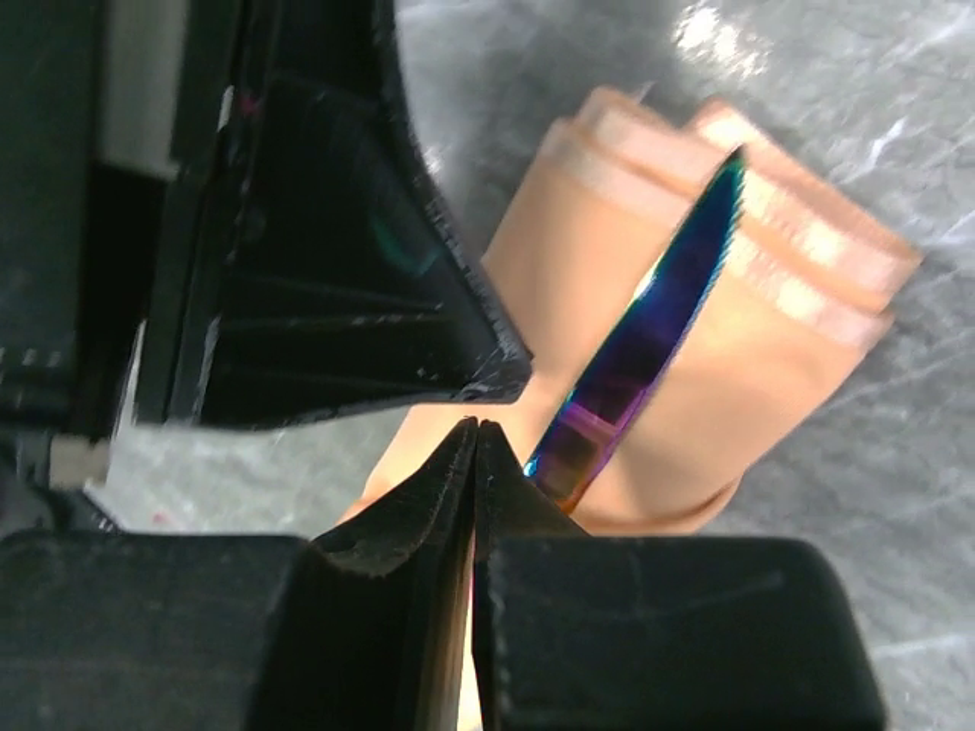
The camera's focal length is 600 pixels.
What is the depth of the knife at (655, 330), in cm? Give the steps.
Physical size: about 1.6 cm
Opposite edges: (626, 312), (680, 347)
Size in the image = sqrt((680 - 626)^2 + (347 - 312)^2) = 64 px
Distance from the camera = focal length * physical size / size in the image = 600 * 1.6 / 64 = 15.0 cm
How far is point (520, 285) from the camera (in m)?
0.160
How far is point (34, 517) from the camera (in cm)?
33.3
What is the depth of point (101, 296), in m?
0.079
